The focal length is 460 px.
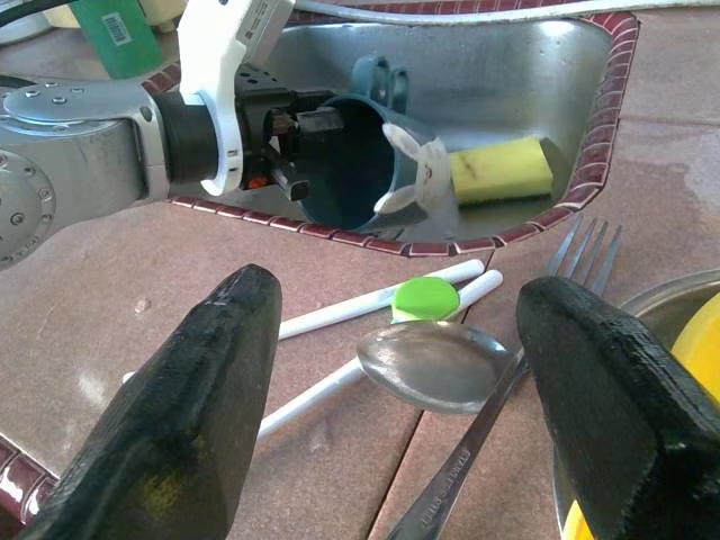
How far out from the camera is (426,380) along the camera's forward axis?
0.493 ft

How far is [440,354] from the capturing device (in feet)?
0.513

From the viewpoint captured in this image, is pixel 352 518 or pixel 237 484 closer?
pixel 237 484

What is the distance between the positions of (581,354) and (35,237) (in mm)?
207

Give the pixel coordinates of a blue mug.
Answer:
[362,159]

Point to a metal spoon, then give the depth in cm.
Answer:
[433, 365], 15.4 cm

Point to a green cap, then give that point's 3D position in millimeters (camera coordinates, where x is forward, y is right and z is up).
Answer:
[425, 298], at (177, 25, -14)

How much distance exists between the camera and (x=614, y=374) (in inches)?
2.58

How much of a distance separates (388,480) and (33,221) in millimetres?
170

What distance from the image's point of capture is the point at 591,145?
9.78 inches

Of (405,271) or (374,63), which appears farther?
(374,63)

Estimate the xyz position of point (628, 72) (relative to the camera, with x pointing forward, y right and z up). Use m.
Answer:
(0.287, 0.168, 0.120)

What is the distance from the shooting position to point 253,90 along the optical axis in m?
0.227

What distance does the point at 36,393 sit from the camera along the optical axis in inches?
7.69

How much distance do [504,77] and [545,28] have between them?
0.059m

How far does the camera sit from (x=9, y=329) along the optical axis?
0.745ft

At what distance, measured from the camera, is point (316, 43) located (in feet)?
1.709

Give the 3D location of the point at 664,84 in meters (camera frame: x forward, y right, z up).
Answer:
(0.269, 0.179, 0.105)

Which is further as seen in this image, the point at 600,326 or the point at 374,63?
the point at 374,63

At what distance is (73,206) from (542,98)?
41.7cm
